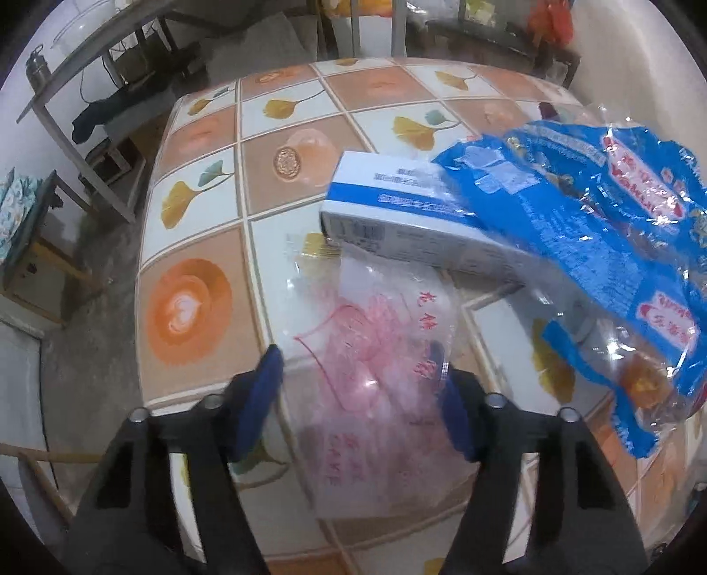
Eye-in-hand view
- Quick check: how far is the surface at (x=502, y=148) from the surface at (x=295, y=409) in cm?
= 19.2
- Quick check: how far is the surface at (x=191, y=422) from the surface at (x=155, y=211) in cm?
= 18.2
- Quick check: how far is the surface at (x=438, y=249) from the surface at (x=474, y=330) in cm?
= 4.5
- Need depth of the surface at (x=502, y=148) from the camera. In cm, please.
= 14.1
